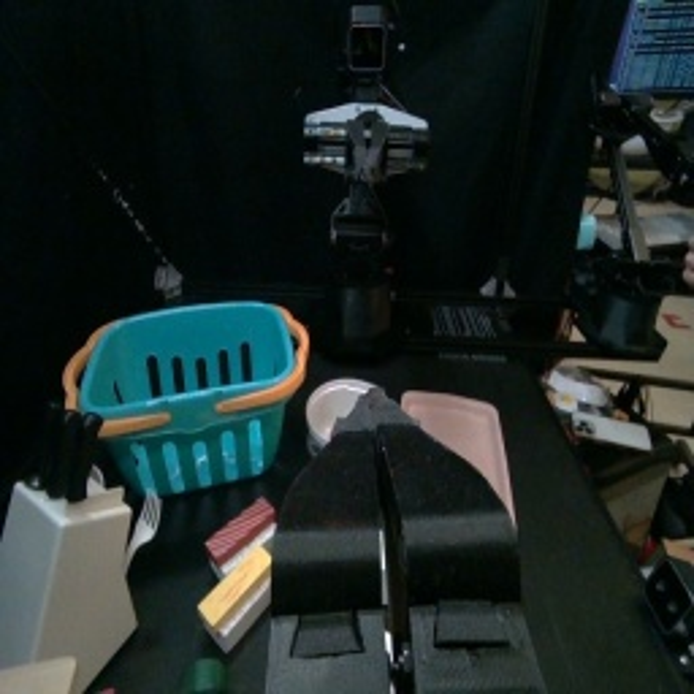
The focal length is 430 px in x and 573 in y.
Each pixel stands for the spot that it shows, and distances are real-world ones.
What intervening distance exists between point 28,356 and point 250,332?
31.3 cm

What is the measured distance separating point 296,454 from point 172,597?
197 mm

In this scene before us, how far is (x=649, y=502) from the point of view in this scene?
90.0 cm

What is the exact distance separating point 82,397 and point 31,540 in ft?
0.45

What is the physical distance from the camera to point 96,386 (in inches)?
18.47

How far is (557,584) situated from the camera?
0.43 meters

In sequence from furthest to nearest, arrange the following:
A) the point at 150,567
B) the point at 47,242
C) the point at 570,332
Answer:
the point at 570,332 → the point at 47,242 → the point at 150,567

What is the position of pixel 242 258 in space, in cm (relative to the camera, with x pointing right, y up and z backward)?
(-22.4, 14.5, -89.9)

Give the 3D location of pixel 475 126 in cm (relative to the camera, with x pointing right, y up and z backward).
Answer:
(23.2, 30.7, -77.1)

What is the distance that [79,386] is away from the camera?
1.515 ft

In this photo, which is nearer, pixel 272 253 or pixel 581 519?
pixel 581 519

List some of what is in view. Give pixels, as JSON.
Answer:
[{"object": "lit monitor", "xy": [654, 44]}]

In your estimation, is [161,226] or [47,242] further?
[161,226]

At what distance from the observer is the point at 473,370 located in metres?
0.70

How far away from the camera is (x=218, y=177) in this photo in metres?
0.84

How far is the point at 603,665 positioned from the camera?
1.221 ft

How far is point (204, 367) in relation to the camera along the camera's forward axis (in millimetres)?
608

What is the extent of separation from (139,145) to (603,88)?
83.7cm
